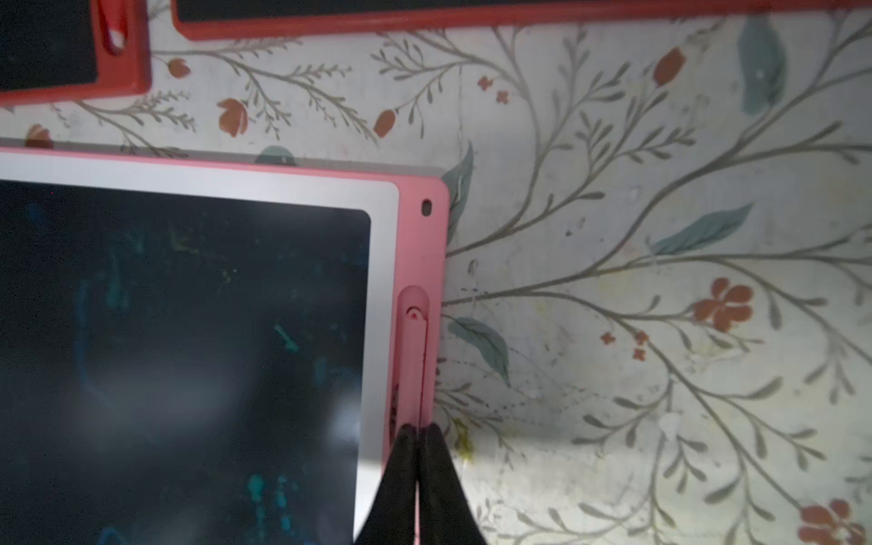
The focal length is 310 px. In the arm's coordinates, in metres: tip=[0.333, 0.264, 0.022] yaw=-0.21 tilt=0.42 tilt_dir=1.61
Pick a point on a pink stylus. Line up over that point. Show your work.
Pink stylus: at (413, 358)
Going straight down, the gripper lands at: (424, 441)
Gap right in the picture ~ -0.005 m
Gap up in the picture ~ 0.022 m
Picture right, in the arm's axes = (cos(yaw), sin(yaw)) = (cos(-0.21), sin(-0.21)) = (0.978, -0.208)
Picture up, in the arm's axes = (-sin(yaw), cos(yaw)) = (0.208, 0.978)
Move = gap right * picture right + gap up * picture up = -0.005 * (0.978, -0.208) + 0.022 * (0.208, 0.978) = (0.000, 0.023) m
Target = tip + move = (0.333, 0.264) + (0.000, 0.023) = (0.333, 0.287) m
Distance to move = sqrt(0.000**2 + 0.023**2) = 0.023 m
Lined up to begin with (within 0.02 m)? 0.023 >= 0.02, so no
